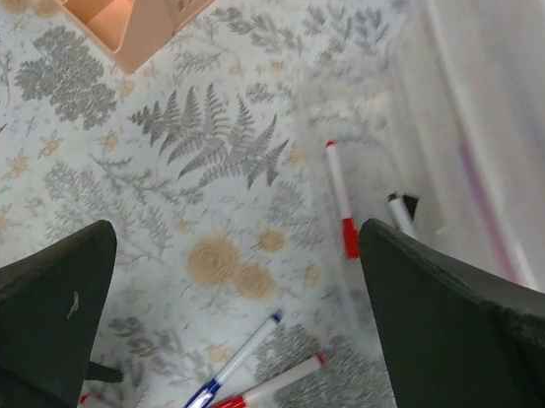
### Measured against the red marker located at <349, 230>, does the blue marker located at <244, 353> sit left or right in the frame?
Left.

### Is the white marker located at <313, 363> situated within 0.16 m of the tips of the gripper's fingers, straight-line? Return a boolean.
False

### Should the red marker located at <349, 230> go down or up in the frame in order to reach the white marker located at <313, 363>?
Down.

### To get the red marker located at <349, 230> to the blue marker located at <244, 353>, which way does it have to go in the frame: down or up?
Down.

